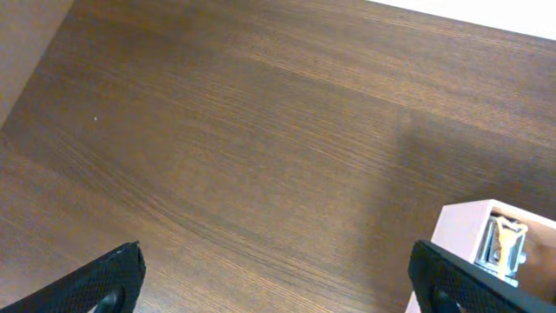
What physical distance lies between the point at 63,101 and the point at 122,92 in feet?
0.366

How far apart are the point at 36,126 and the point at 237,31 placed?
37.7 cm

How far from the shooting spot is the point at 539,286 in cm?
31.1

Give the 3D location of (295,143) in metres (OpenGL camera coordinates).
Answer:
(0.024, 0.020, -0.396)

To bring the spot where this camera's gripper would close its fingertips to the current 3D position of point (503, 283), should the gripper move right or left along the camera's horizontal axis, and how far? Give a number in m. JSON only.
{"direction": "right", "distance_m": 0.053}

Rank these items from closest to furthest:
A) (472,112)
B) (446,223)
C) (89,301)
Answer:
(89,301), (446,223), (472,112)

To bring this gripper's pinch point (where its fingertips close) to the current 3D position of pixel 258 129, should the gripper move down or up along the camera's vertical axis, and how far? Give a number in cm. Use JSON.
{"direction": "up", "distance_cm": 7.3}

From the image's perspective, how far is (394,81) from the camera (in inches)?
15.51

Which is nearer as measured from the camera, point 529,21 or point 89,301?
point 89,301

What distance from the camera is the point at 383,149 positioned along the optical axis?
37.5 cm

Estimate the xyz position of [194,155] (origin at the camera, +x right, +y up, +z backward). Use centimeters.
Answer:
(-12.4, 0.3, -41.6)

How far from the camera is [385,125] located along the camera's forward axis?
38.2cm

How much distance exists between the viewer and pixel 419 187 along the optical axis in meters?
0.357

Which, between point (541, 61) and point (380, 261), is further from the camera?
point (541, 61)

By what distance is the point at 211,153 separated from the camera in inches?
16.23

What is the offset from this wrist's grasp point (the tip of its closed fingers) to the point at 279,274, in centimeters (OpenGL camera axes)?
(0.2, -11.6, -26.5)

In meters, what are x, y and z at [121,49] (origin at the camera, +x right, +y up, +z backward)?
(-0.271, 0.184, -0.483)

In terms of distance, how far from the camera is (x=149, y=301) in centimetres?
37.7

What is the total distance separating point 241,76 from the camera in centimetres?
43.4

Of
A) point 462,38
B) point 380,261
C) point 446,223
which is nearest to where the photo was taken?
point 446,223

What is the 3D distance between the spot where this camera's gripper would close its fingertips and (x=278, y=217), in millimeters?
285

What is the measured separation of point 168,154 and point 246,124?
4.98 inches

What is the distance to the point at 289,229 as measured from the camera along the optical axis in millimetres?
370

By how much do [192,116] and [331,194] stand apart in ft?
0.779

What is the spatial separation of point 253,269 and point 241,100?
0.240m

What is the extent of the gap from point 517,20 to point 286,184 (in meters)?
0.375
